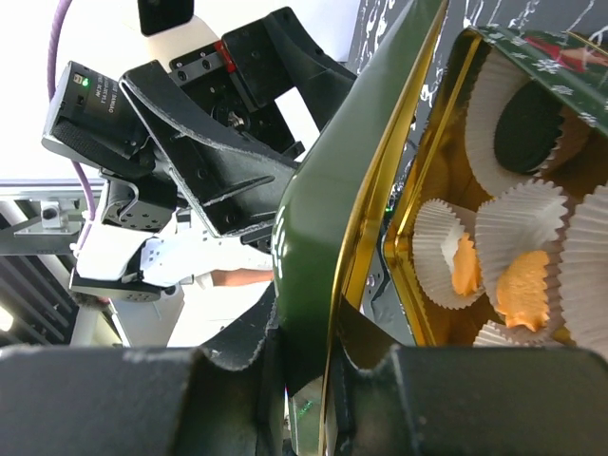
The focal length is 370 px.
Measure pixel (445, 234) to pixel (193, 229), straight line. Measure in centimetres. roughly 33.3cm
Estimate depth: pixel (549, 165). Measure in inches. roughly 6.4in
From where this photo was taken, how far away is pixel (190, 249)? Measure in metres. roughly 0.483m
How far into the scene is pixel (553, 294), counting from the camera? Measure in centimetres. roughly 15.6cm
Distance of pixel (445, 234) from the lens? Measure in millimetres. roughly 269mm
